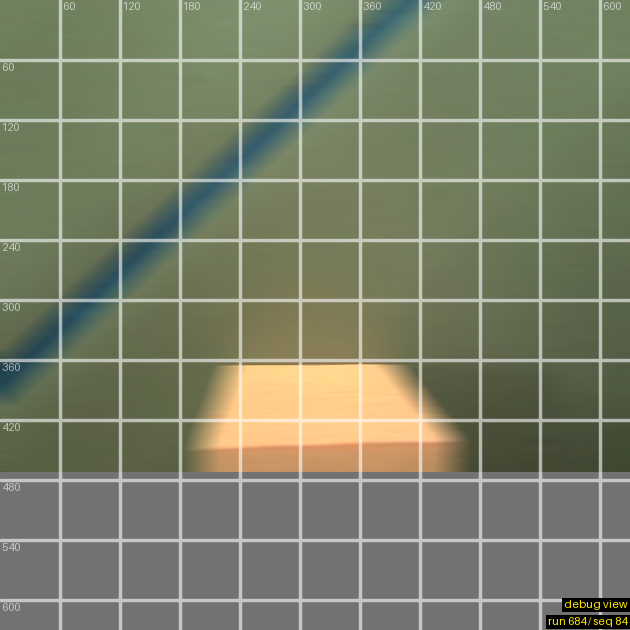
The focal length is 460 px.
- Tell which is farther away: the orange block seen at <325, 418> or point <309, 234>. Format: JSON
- {"result": "point <309, 234>"}
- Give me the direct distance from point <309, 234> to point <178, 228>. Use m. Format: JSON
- {"result_m": 0.046}
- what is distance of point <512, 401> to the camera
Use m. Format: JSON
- {"result_m": 0.174}
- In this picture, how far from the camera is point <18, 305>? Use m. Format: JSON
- {"result_m": 0.155}
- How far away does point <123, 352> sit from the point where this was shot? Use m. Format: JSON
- {"result_m": 0.159}
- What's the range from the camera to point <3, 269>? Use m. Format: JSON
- {"result_m": 0.155}
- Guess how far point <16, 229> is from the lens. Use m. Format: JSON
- {"result_m": 0.155}
